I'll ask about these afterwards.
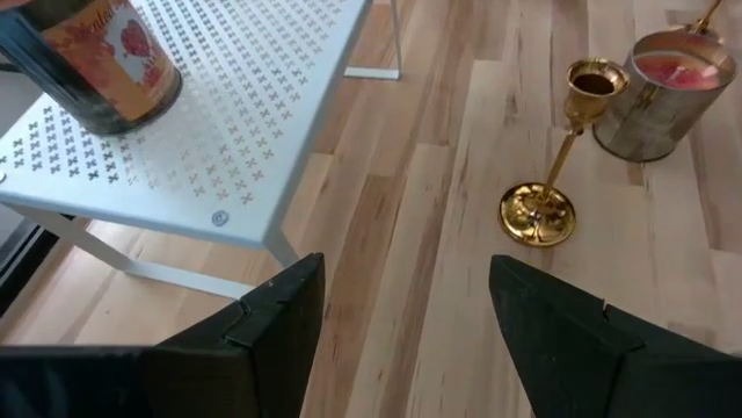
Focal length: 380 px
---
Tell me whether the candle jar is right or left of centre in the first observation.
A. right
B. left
A.
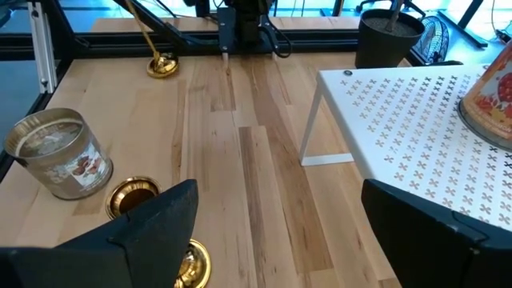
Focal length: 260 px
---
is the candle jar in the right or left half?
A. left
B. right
A.
